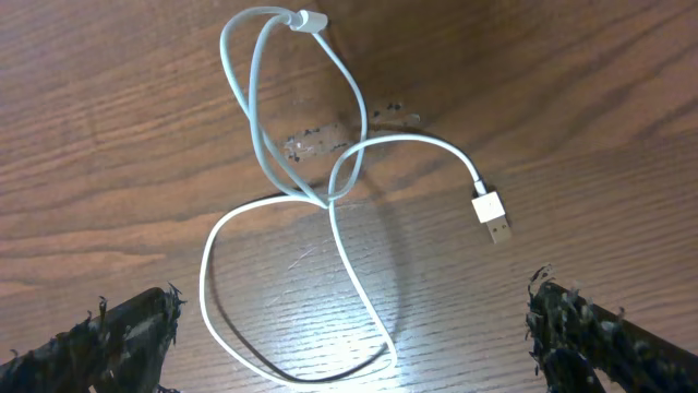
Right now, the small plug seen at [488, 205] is 12.5cm from the gripper tips.
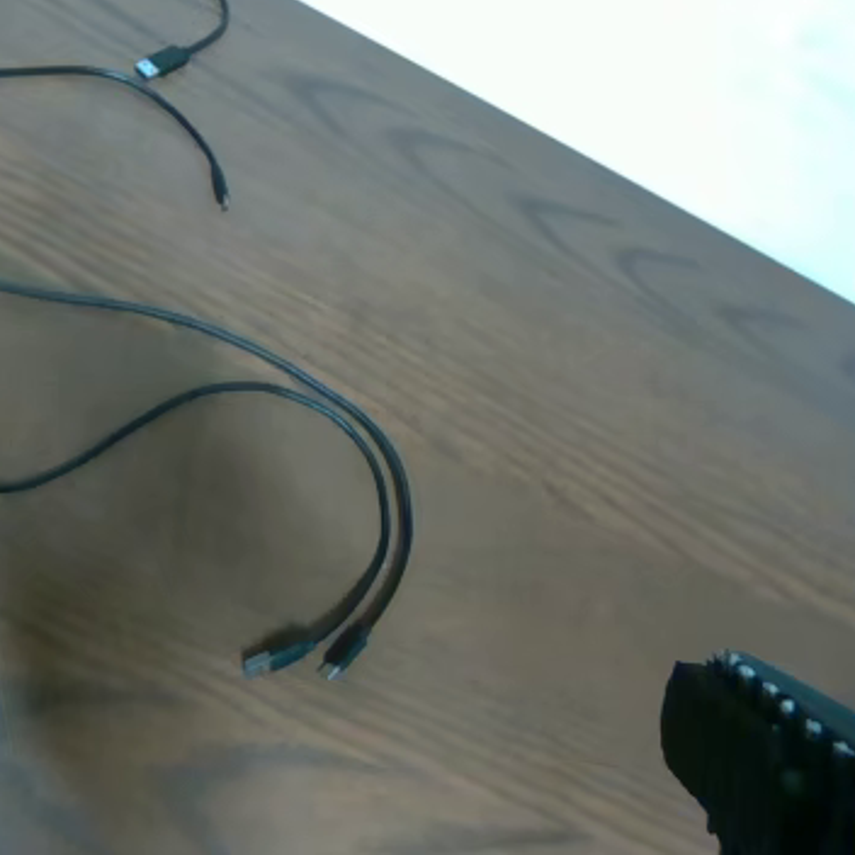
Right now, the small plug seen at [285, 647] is 29.6cm from the gripper tips.
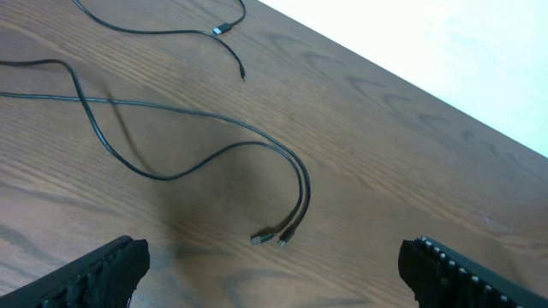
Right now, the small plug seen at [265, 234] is 29.6cm from the gripper tips.
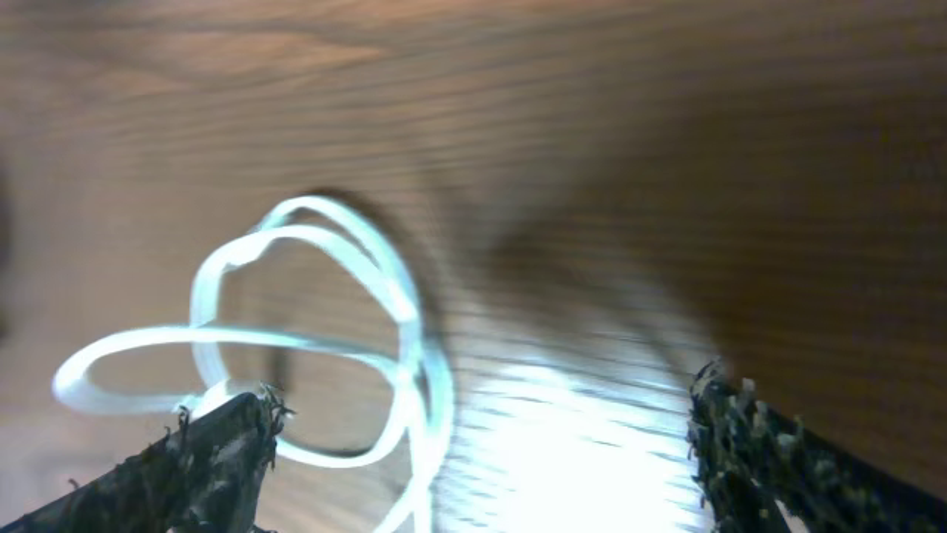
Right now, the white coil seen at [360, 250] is 8.0cm from the gripper tips.
